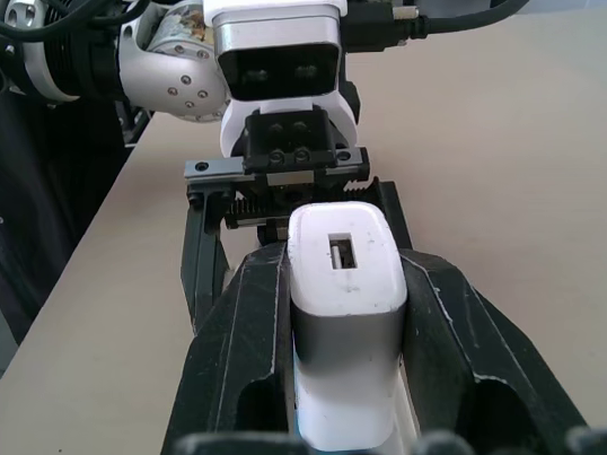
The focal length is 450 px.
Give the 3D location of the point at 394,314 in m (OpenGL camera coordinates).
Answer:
(0.016, -0.015, -0.079)

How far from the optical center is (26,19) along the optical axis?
0.768 feet

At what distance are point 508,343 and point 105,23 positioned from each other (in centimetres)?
24.8

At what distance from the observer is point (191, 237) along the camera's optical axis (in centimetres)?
16.6

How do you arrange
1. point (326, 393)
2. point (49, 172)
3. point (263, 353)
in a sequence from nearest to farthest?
point (263, 353)
point (326, 393)
point (49, 172)

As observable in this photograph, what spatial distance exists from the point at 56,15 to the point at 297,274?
23.9 centimetres

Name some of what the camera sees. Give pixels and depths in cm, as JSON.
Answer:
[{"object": "white charger", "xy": [344, 285], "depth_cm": 8.3}]

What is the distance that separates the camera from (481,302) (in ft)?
0.236

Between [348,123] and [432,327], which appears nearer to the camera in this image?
[432,327]

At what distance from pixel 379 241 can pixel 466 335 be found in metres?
0.031

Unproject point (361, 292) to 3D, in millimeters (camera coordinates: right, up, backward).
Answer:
(11, -12, -81)

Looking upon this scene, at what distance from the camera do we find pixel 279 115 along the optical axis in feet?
0.593

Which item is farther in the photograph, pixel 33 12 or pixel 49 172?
pixel 49 172

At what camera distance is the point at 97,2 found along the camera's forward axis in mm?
165

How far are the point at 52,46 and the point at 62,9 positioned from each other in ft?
0.067

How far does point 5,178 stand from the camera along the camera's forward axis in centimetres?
77.2

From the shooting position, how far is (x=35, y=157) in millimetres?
770

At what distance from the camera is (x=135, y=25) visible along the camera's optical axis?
0.236 m
